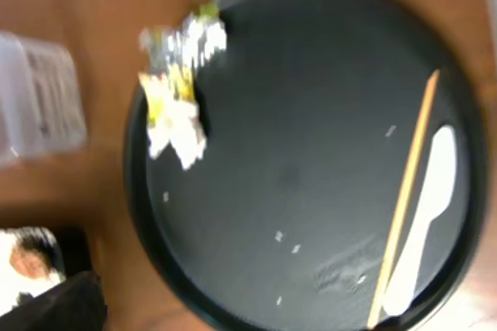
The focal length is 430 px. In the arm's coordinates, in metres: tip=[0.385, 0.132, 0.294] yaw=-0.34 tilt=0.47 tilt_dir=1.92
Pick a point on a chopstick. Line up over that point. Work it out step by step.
Chopstick: pixel (415, 149)
Where the gripper would land: (413, 168)
Error right in the picture ~ 0.002 m
Error up in the picture ~ 0.016 m
Picture right, in the arm's axes = (cos(yaw), sin(yaw)) = (cos(-0.34), sin(-0.34)) = (0.943, -0.333)
Picture up, in the arm's axes = (-sin(yaw), cos(yaw)) = (0.333, 0.943)
Move = error right * picture right + error up * picture up = 0.002 * (0.943, -0.333) + 0.016 * (0.333, 0.943) = (0.007, 0.014) m
Goal = tip + move = (0.385, 0.132) + (0.007, 0.014) = (0.392, 0.146) m
Length of the move = sqrt(0.007**2 + 0.014**2) = 0.016 m
Lined up to begin with (within 0.02 m)? 0.016 < 0.02, so yes
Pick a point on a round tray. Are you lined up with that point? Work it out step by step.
Round tray: pixel (262, 224)
Where the gripper would land: (413, 168)
Error right in the picture ~ -0.146 m
Error up in the picture ~ -0.063 m
Picture right, in the arm's axes = (cos(yaw), sin(yaw)) = (cos(-0.34), sin(-0.34)) = (0.943, -0.333)
Picture up, in the arm's axes = (-sin(yaw), cos(yaw)) = (0.333, 0.943)
Move = error right * picture right + error up * picture up = -0.146 * (0.943, -0.333) + (-0.063) * (0.333, 0.943) = (-0.159, -0.011) m
Goal = tip + move = (0.385, 0.132) + (-0.159, -0.011) = (0.226, 0.121) m
Length of the move = sqrt((-0.159)**2 + (-0.011)**2) = 0.159 m
Lined up (within 0.02 m)? 0.159 >= 0.02, so no
